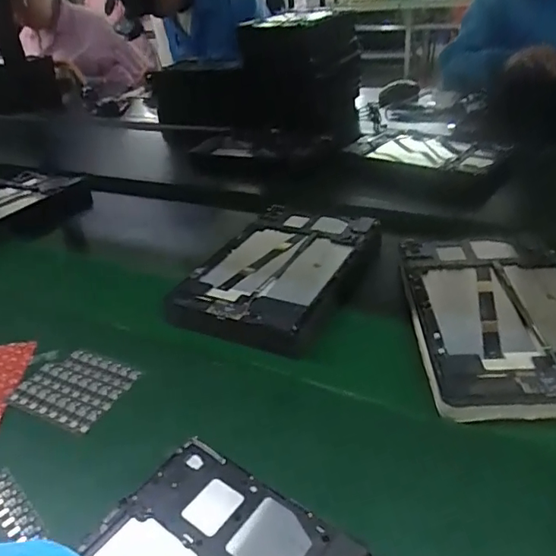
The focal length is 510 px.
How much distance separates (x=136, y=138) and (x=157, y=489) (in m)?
1.071

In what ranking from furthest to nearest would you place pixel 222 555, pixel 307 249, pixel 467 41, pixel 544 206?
pixel 467 41 → pixel 544 206 → pixel 307 249 → pixel 222 555

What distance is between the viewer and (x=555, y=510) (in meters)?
0.375

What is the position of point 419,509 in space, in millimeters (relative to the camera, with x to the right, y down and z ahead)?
(110, 179, 397)

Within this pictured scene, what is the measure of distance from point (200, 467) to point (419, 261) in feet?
1.020

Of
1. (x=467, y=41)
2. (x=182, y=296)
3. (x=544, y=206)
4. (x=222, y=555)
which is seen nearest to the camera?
(x=222, y=555)

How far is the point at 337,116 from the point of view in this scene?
3.765 ft

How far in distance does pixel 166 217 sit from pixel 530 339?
56.3cm

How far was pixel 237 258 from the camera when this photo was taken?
566 millimetres

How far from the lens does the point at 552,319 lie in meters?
0.492

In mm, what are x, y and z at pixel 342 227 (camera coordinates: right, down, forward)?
(77, -60, 611)

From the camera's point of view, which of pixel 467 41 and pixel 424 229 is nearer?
pixel 424 229

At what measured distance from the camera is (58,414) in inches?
16.43

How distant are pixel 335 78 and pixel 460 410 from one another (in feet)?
2.737

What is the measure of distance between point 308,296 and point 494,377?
0.592ft

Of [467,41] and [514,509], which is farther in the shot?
[467,41]

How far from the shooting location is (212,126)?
1164 mm

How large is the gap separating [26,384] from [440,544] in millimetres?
365

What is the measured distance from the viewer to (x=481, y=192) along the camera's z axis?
0.748 metres

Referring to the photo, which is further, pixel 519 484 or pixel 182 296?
pixel 182 296

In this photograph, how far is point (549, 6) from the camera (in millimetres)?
1092

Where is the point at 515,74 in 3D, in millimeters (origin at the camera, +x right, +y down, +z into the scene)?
(479, -410, 1034)

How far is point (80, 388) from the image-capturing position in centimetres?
44.0
